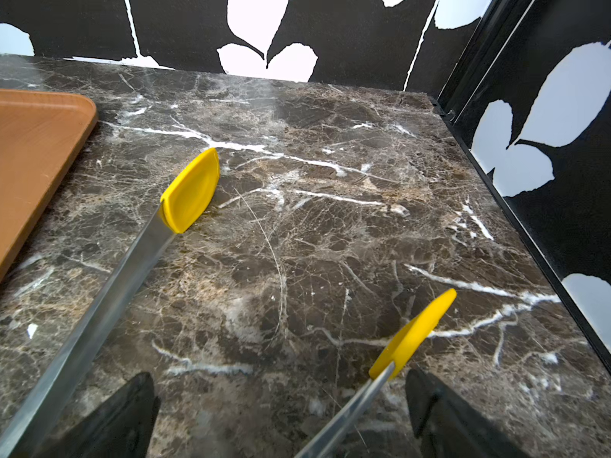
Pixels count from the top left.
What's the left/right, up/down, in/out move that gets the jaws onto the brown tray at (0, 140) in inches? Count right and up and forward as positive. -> (-9.9, +2.2, +6.8)
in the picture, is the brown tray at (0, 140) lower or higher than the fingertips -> higher
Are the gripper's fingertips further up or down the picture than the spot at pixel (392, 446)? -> up
